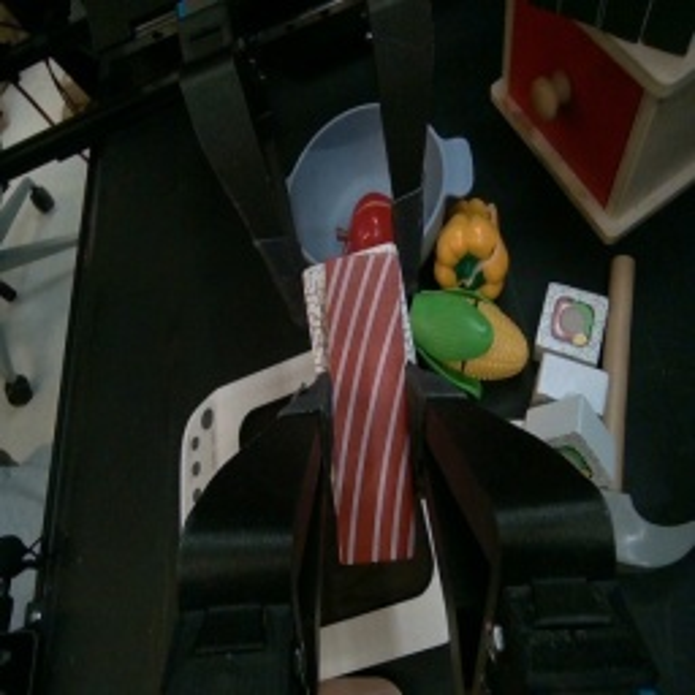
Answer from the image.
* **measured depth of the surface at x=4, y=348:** 1429 mm.
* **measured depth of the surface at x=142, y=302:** 399 mm.
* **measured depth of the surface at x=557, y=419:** 239 mm.
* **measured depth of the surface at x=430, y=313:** 288 mm.
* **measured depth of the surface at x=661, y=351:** 276 mm.
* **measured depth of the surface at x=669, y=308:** 286 mm.
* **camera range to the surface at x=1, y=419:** 1368 mm.
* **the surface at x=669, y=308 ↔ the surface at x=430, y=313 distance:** 162 mm.
